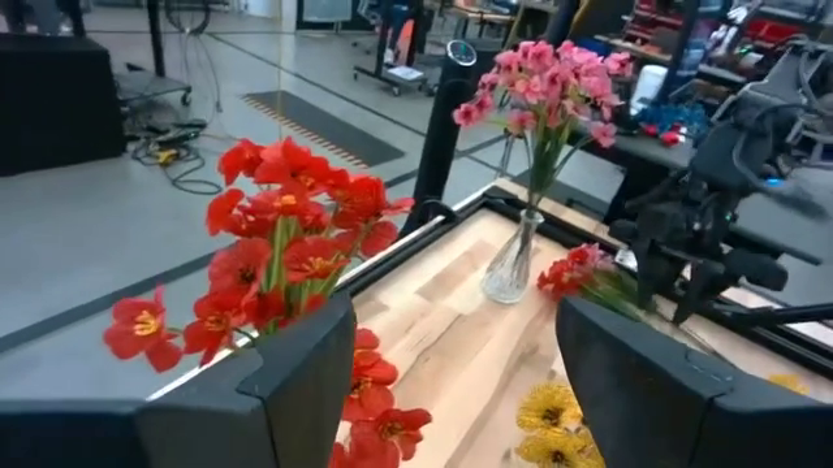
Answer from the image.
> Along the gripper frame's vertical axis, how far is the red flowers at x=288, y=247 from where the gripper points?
down by 2.5 cm
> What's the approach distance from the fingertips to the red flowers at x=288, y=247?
10.9 cm
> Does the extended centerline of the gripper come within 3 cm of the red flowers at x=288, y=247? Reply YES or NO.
NO
